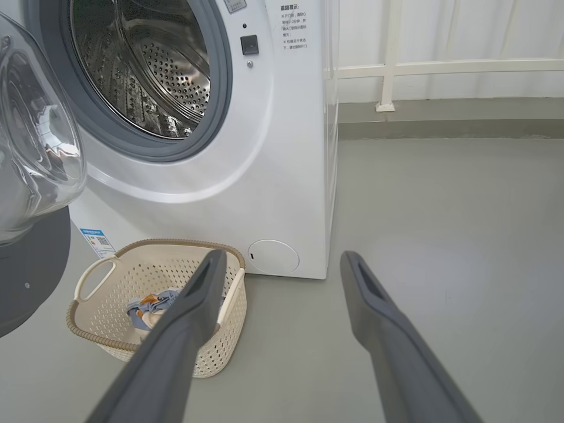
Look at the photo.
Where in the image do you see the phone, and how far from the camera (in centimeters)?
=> I don't see a phone.
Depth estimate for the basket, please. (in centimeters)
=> The basket appears at a camera distance of 50.8 cm.
